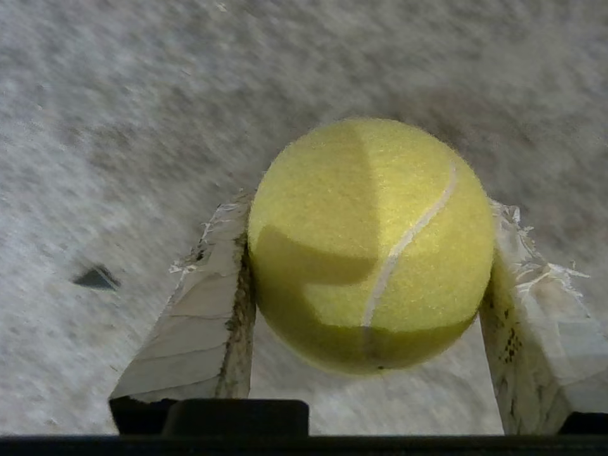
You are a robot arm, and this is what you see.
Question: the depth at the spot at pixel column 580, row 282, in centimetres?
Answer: ~16.6 centimetres

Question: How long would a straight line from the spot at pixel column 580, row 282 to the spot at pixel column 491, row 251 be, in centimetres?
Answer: ~10.0 centimetres

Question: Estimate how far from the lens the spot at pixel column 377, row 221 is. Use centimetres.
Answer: ~8.9 centimetres

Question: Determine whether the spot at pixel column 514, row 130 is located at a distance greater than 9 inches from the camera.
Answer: No

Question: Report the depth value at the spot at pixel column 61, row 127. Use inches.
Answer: ~5.9 inches

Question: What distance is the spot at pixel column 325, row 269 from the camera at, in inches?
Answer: ~3.5 inches

